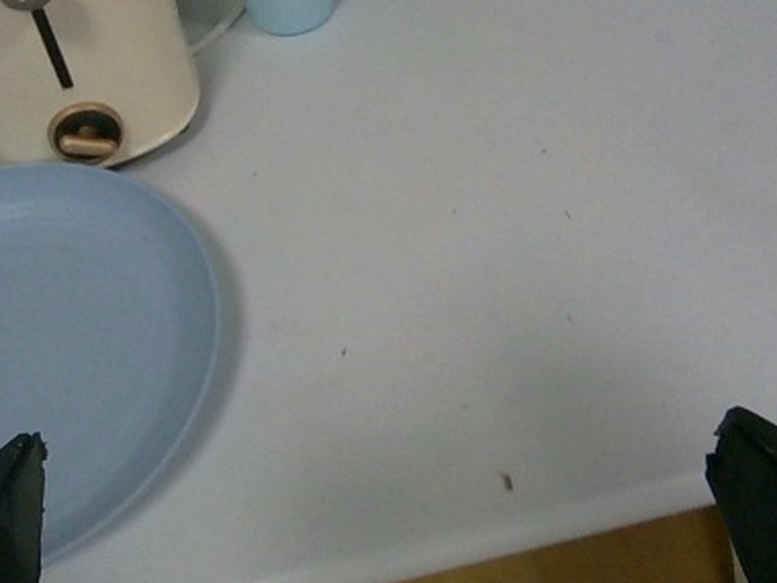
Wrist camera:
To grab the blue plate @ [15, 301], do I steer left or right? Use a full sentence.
Relative to the end effector, the blue plate @ [15, 301] falls on the left.
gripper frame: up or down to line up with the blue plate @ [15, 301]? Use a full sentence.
To aim directly at the blue plate @ [15, 301], the end effector must shift, in its own frame, down.
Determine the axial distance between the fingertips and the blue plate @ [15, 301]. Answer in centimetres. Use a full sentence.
Ignoring sideways offset, the blue plate @ [15, 301] is ahead of the fingertips along the gripper's axis by 25.5 centimetres.
